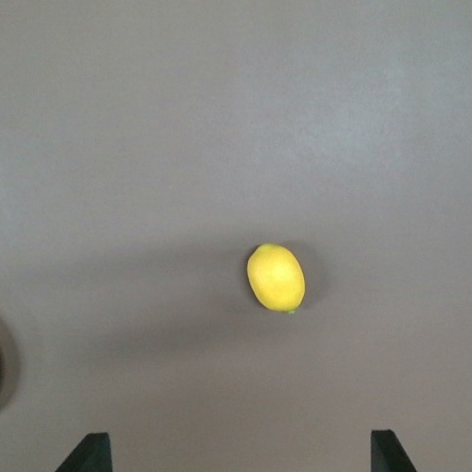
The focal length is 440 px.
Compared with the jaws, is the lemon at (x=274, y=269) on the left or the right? right
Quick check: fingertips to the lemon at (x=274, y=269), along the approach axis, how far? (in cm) roughly 35.3 cm
